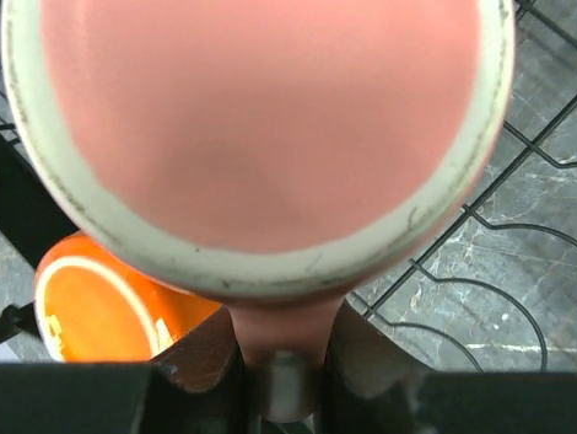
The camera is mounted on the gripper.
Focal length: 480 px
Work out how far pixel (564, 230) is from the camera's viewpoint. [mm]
It's about 208 mm away.
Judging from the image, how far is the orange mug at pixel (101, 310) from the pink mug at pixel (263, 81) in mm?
approx 155 mm
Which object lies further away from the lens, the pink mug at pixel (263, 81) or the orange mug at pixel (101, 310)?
The orange mug sits farther back.
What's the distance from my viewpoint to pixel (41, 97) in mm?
It's 64 mm away.
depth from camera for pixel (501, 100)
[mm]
Depth: 64 mm.
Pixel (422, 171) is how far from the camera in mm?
About 62 mm.
